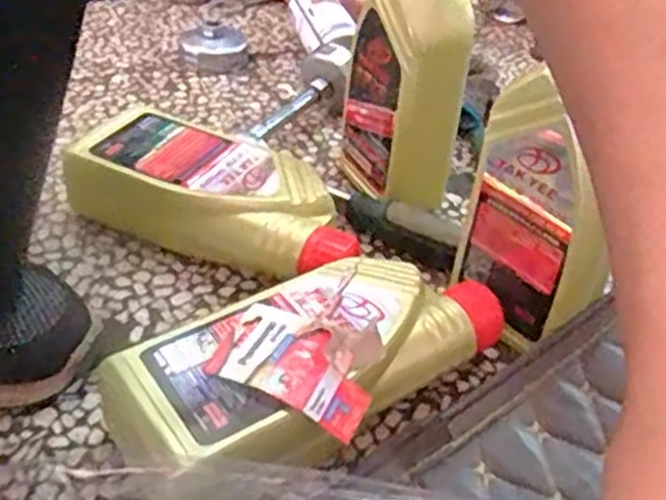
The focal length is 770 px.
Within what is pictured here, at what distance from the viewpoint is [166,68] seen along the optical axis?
84.5 centimetres

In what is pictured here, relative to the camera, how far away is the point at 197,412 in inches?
16.29

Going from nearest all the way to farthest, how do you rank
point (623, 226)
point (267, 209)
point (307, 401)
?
point (623, 226), point (307, 401), point (267, 209)

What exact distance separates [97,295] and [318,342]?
202 millimetres

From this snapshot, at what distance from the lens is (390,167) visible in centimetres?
63.5

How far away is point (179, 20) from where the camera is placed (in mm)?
960

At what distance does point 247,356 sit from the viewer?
0.44 meters

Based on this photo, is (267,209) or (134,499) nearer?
(134,499)

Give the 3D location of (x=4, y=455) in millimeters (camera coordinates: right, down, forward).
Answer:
(-187, 117, 462)

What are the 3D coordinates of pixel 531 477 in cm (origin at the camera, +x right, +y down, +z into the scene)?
(11.5, 13.1, 45.4)

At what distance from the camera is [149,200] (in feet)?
2.00

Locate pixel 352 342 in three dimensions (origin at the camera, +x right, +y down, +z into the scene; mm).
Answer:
(12, 52, 445)

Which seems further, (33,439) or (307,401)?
(33,439)

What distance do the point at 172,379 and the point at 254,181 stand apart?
0.20 meters

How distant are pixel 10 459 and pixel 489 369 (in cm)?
30.5

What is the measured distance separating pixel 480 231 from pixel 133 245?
269 millimetres

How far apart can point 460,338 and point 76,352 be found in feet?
0.79

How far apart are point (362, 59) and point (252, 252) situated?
0.19 meters

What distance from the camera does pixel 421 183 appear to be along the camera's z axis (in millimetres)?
656

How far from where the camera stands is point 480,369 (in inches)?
21.23

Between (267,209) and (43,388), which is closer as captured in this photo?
(43,388)

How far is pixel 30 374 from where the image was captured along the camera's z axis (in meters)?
0.49

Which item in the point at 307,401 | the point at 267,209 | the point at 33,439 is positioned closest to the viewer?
the point at 307,401
